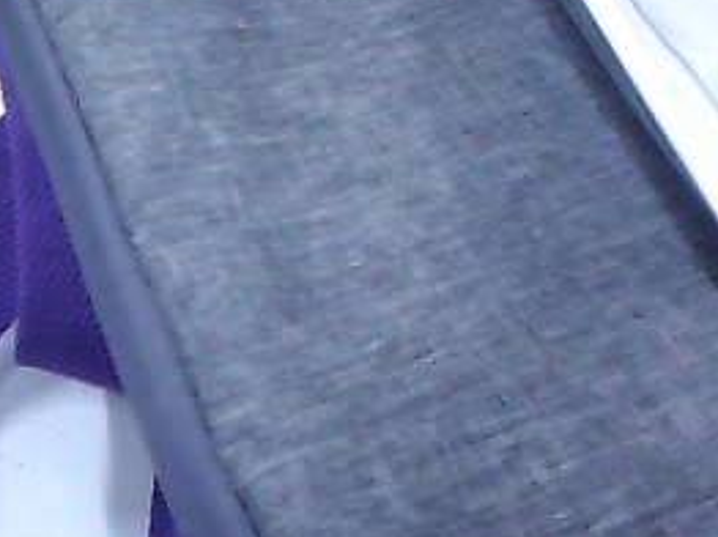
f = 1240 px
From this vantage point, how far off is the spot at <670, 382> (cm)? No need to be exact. 17 cm
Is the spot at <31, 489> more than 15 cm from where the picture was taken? yes
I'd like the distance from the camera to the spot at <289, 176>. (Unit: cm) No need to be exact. 19 cm
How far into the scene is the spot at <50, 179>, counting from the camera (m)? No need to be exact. 0.21 m
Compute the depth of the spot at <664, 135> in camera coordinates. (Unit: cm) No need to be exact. 17 cm
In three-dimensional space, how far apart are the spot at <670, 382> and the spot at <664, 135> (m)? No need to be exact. 0.03 m
